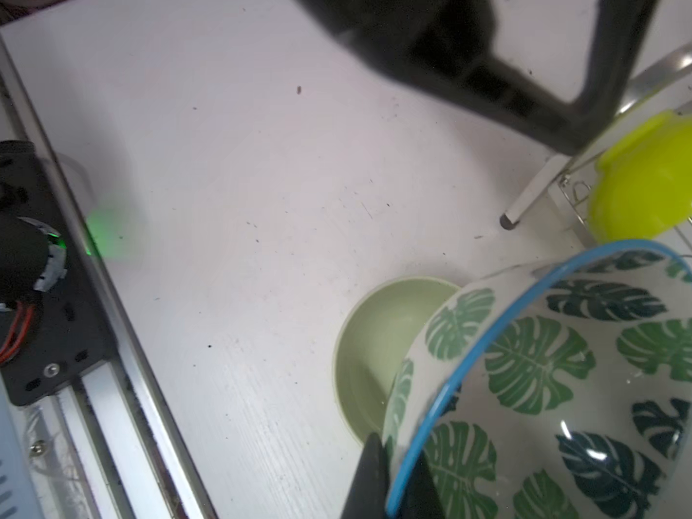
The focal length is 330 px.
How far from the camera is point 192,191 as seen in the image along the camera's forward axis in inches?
12.75

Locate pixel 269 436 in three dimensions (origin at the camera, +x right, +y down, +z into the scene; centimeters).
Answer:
(-5.7, 12.8, 26.3)

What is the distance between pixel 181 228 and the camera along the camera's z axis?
0.32 m

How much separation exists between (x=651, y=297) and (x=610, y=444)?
6.0cm

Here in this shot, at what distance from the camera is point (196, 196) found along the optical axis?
1.056 feet

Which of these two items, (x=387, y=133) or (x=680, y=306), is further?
(x=387, y=133)

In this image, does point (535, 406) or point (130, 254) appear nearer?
point (535, 406)

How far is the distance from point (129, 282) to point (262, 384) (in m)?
0.14

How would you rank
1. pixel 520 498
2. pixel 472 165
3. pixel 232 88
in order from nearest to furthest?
pixel 520 498 < pixel 472 165 < pixel 232 88

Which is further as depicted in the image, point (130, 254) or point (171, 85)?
point (171, 85)

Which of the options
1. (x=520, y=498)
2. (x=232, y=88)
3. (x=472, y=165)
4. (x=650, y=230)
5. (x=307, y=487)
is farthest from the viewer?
(x=232, y=88)

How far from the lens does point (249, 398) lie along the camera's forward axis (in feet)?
0.89

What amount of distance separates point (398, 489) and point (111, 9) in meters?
0.50

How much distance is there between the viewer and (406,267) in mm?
288

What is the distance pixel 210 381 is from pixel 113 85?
290mm

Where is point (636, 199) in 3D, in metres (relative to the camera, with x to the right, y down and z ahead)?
(0.171, -0.033, 0.171)

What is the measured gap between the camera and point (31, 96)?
0.36 metres

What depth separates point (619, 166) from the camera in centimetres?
18.8

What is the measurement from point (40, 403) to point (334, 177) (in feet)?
0.92

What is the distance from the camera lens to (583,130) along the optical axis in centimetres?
7.6

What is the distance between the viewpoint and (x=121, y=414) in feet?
0.91

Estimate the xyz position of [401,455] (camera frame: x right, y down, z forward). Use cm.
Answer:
(1.2, 4.0, 7.0)

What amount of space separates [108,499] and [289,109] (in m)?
0.33
